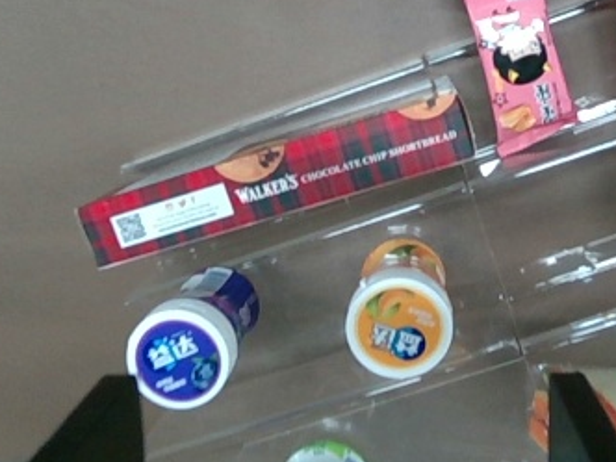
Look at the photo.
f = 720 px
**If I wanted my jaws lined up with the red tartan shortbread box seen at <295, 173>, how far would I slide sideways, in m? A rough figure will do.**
0.05 m to the left

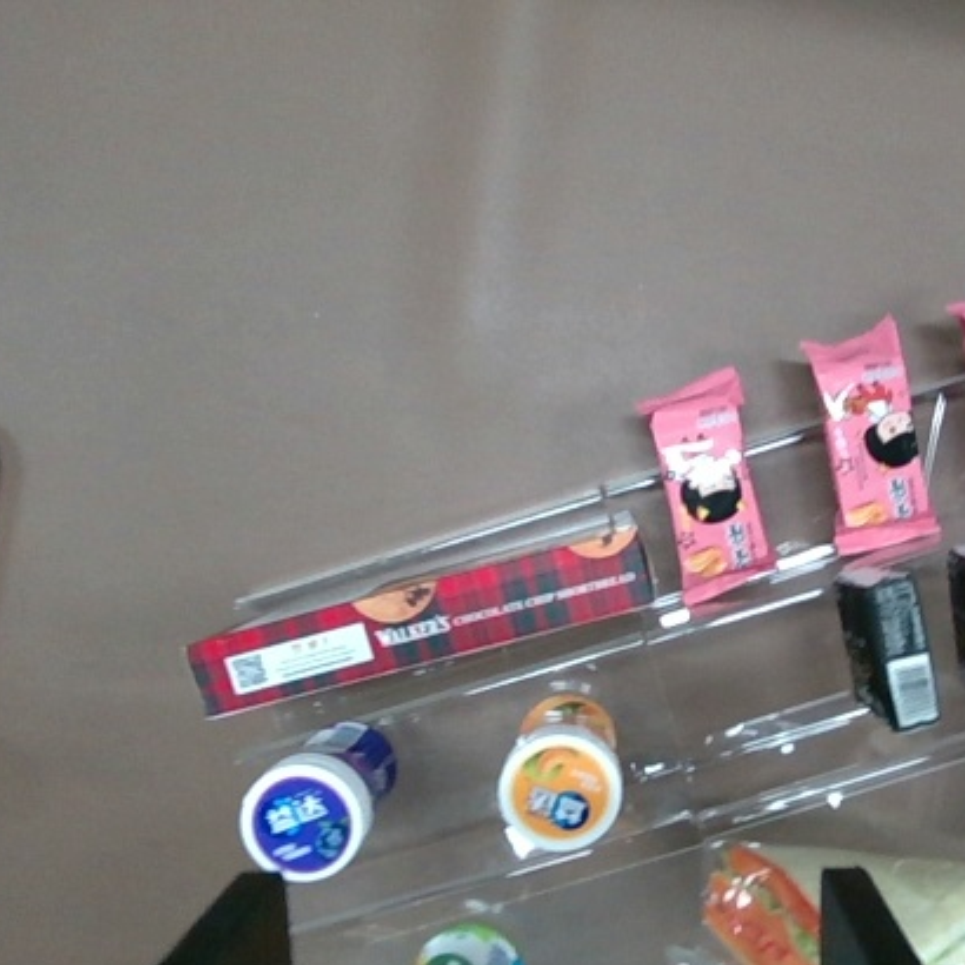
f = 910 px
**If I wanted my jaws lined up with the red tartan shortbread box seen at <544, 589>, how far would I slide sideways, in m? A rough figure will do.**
0.03 m to the left

